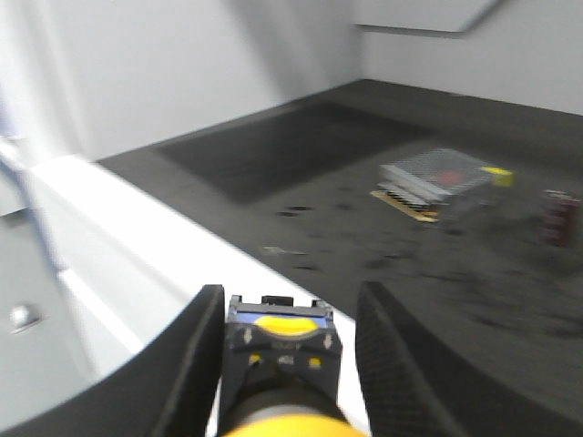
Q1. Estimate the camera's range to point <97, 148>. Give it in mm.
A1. 720 mm

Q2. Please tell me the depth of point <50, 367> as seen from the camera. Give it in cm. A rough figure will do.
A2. 137 cm

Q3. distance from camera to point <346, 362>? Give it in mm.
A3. 326 mm

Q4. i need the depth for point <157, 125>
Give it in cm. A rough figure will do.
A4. 78 cm

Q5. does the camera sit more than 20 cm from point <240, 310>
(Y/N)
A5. N

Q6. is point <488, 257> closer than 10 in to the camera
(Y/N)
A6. N

